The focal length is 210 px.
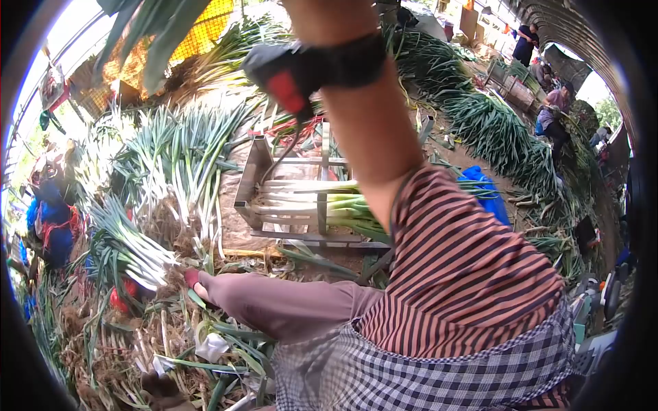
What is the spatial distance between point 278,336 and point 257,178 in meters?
0.574

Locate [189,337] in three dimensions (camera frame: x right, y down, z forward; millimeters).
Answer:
(-528, 524, 585)

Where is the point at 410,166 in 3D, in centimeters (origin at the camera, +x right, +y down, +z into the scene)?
(9.6, -4.3, 21.5)

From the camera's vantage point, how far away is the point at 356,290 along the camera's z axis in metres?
0.486

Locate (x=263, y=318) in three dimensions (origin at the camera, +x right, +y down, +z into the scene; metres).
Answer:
(-0.133, 0.253, 0.407)

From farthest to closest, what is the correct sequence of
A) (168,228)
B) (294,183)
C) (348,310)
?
(168,228), (294,183), (348,310)

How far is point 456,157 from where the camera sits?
116.3 cm

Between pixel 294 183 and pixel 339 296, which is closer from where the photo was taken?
pixel 339 296

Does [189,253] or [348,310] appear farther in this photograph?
[189,253]

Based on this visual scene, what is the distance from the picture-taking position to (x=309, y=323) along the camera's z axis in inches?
16.35

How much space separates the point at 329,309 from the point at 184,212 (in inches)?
33.21

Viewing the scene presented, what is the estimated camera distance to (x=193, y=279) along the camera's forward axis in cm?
74.2

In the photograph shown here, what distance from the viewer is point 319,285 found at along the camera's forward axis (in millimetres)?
470

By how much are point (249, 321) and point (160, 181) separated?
85.9 centimetres

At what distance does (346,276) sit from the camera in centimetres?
83.9

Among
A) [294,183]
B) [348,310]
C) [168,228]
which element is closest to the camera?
[348,310]

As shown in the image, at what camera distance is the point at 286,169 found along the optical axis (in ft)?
3.466

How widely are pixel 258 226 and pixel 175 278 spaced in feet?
1.569

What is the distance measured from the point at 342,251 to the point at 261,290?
511 millimetres

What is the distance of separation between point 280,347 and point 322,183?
565mm

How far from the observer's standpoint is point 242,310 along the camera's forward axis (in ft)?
1.335

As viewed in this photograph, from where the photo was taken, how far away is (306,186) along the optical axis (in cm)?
76.9
